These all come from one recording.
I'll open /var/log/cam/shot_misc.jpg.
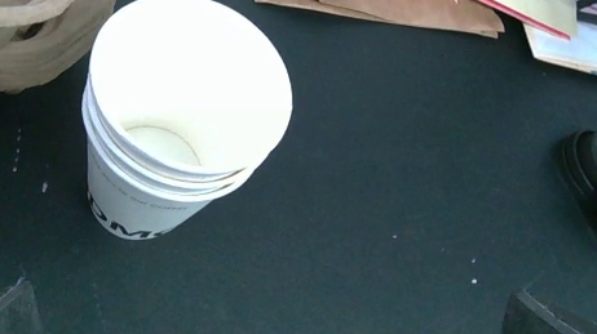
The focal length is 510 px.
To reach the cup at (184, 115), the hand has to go left.
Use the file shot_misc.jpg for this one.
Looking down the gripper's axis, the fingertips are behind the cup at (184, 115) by twenty centimetres.
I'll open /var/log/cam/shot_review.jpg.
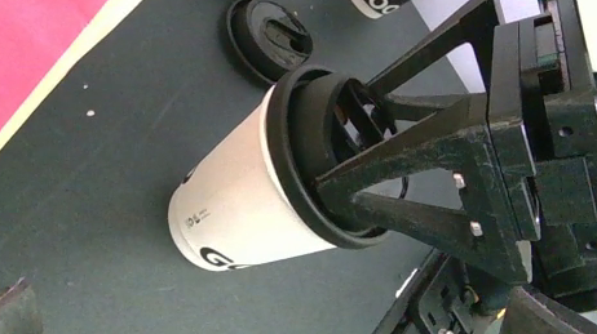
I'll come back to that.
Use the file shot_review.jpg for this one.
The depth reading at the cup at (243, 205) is twenty-four centimetres.
